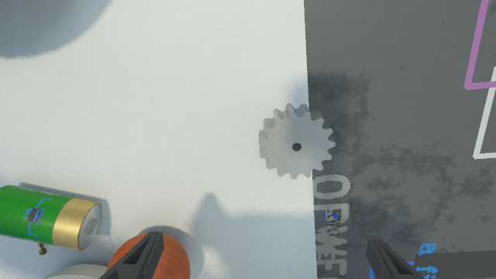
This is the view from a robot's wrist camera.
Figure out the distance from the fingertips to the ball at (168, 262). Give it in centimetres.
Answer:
approximately 8.7cm
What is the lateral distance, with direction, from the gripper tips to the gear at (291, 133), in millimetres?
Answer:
right: 17mm
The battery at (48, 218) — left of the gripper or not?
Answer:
yes
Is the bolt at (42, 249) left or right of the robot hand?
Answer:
left
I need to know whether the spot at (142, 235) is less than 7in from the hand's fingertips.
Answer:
yes
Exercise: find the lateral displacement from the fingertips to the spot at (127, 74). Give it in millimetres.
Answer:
left: 82mm
